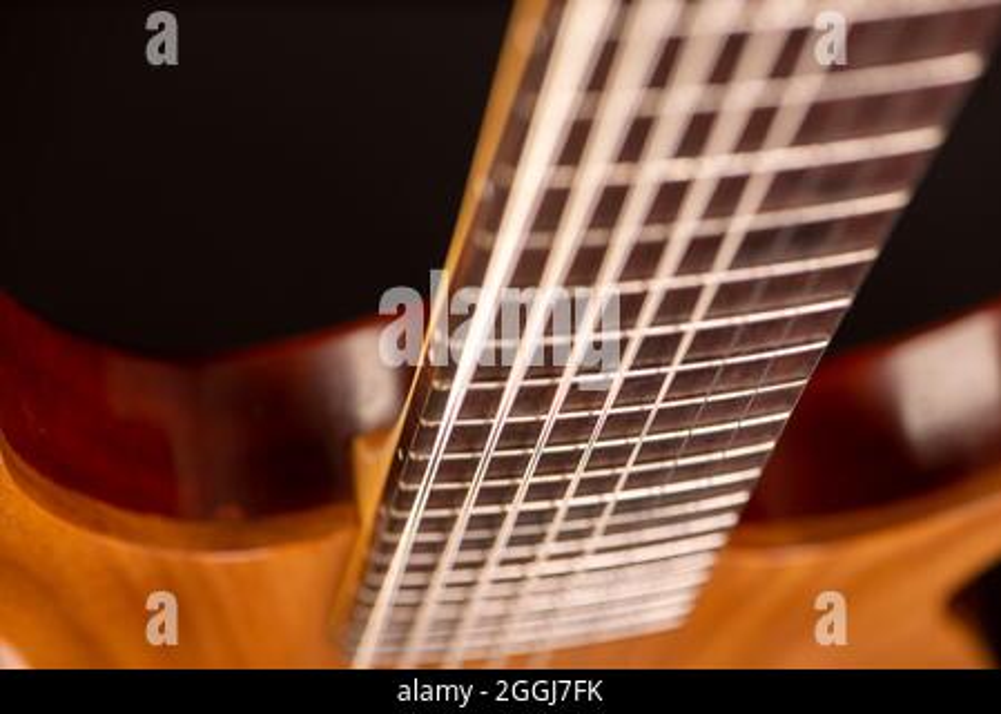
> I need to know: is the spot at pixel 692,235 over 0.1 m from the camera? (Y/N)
Y
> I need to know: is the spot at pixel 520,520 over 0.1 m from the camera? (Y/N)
Y
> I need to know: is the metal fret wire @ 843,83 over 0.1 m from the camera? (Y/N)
Y
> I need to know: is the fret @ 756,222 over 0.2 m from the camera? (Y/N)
Y
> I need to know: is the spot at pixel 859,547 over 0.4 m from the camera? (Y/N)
N
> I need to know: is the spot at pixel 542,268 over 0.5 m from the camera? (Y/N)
N
